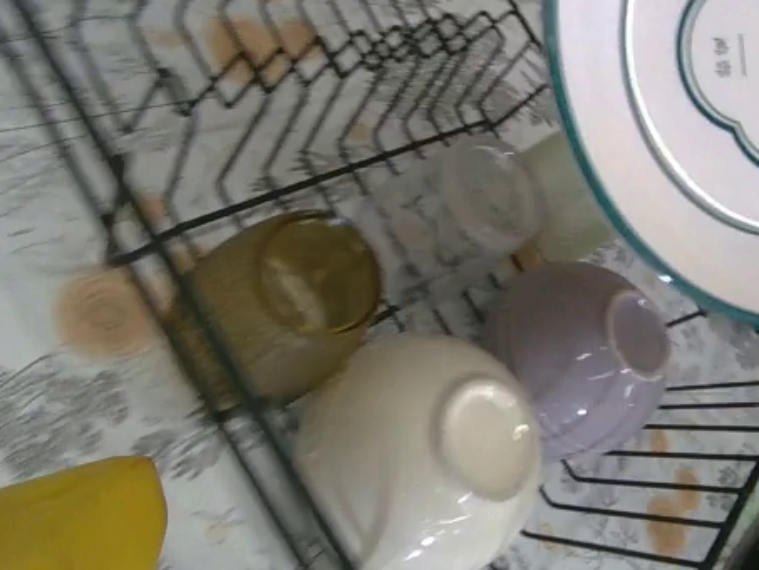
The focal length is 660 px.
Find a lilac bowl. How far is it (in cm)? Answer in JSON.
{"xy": [583, 341], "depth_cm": 33.0}
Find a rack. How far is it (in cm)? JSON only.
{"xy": [337, 64], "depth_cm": 41.7}
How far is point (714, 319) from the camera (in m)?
0.567
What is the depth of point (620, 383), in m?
0.329
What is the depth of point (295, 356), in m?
0.225
